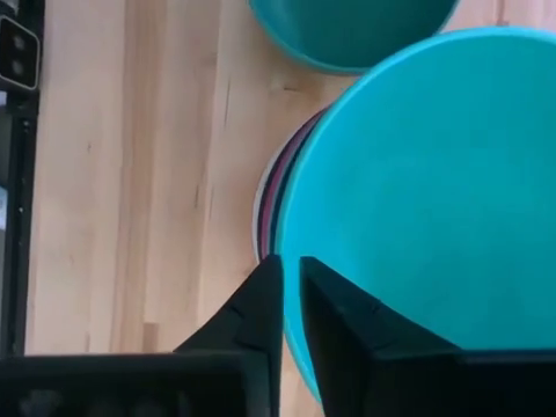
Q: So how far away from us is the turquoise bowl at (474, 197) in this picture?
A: around 17 cm
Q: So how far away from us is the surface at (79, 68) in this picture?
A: around 30 cm
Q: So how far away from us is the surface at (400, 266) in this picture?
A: around 18 cm
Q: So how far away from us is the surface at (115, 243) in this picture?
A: around 31 cm
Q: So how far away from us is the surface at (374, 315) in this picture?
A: around 7 cm
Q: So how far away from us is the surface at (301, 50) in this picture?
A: around 30 cm
